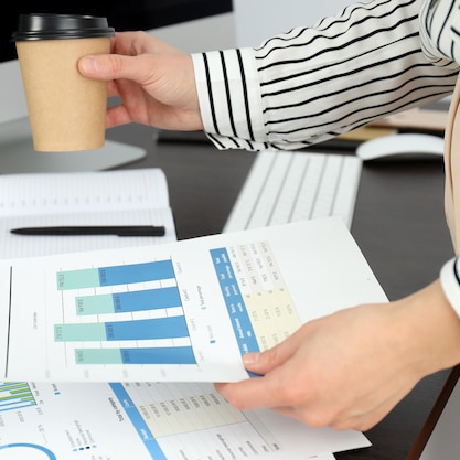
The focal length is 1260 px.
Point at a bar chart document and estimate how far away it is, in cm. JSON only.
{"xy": [151, 307], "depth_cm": 89.8}
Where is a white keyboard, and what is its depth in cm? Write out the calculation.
Location: (296, 189)
Endpoints: (234, 204), (360, 174)
Apparent size = sqrt((360 - 234)^2 + (204 - 174)^2) = 130 px
Physical size: about 12.2 cm
Distance from the camera = focal length * physical size / apparent size = 1260 * 12.2 / 130 = 118.2 cm
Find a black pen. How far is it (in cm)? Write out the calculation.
Location: (94, 231)
Endpoints: (11, 231), (166, 230)
Apparent size = sqrt((166 - 11)^2 + (231 - 230)^2) = 155 px
Physical size: about 13.2 cm
Distance from the camera = focal length * physical size / apparent size = 1260 * 13.2 / 155 = 107.3 cm
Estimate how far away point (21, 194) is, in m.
1.146
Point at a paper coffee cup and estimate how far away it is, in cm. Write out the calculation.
Location: (62, 81)
Endpoints: (55, 14), (70, 150)
Apparent size = sqrt((70 - 55)^2 + (150 - 14)^2) = 137 px
Physical size: about 10.8 cm
Distance from the camera = focal length * physical size / apparent size = 1260 * 10.8 / 137 = 99.3 cm
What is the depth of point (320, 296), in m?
0.900
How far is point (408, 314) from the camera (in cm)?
79.5
